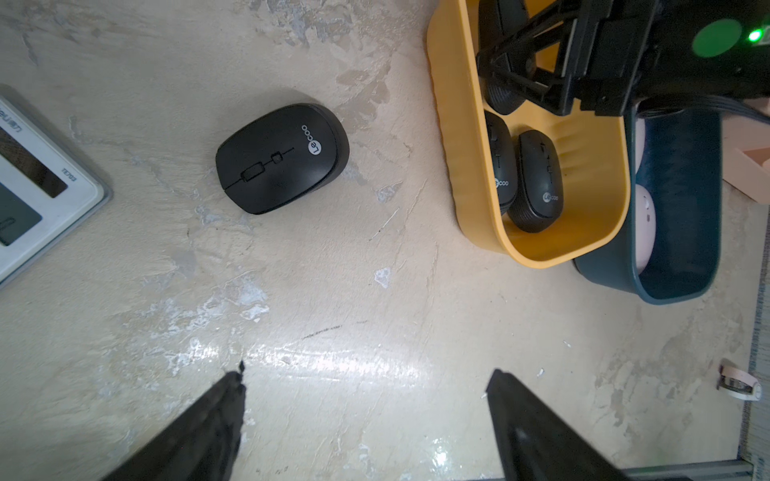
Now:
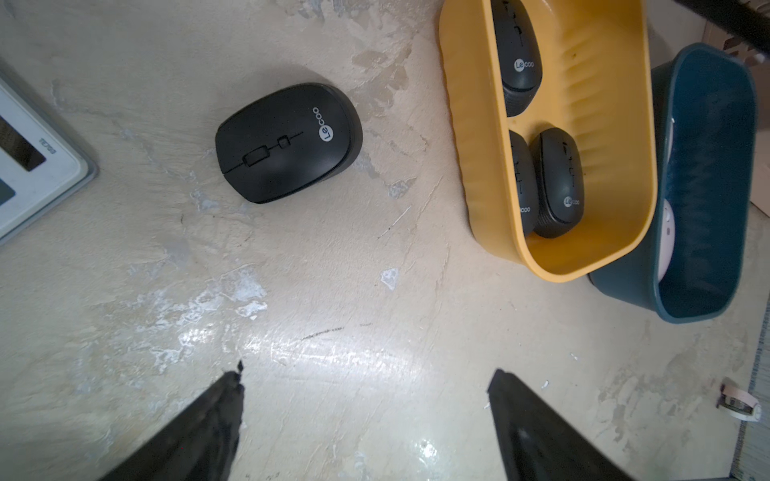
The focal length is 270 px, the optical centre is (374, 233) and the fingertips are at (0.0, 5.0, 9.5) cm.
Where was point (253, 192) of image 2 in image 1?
[251, 204]
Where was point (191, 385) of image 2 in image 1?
[202, 386]
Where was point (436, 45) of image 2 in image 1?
[421, 57]
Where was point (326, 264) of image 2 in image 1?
[322, 267]
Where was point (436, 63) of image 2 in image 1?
[416, 75]
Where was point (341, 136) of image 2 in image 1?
[329, 149]
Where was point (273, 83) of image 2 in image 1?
[265, 105]
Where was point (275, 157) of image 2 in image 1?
[270, 171]
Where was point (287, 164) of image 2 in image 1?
[281, 177]
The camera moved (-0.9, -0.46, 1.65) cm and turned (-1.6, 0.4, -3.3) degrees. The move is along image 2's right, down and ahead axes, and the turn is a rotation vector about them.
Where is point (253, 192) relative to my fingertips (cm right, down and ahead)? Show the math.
Same point in image 1: (251, 204)
Lens distortion: small
Corrected for the turn = (251, 204) rotated by (1.6, -0.4, 3.3) degrees = (250, 189)
Shift in x = 250 - 253 = -3 px, too small to triangulate
Depth by eye ≈ 17.1 cm
Right of the camera = (x - centre x) × depth / focal length = (253 - 374) × 17.1 / 270 = -7.7 cm
Down from the camera = (y - centre y) × depth / focal length = (192 - 233) × 17.1 / 270 = -2.6 cm
Offset = (right, down, depth) - fingertips = (-7.7, -2.6, 17.1) - (0.0, 5.0, 9.5) = (-7.7, -7.6, 7.6) cm
Between the fingers? no
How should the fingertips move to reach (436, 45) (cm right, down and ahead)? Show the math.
Same point in image 1: (421, 57)
Lens distortion: small, but non-square pixels can throw off triangulation
Depth by eye ≈ 22.8 cm
Right of the camera ≈ 5.3 cm
Down from the camera ≈ -14.9 cm
Offset = (right, down, depth) - fingertips = (5.3, -14.9, 22.8) - (0.0, 5.0, 9.5) = (5.3, -19.9, 13.3) cm
Between the fingers? no
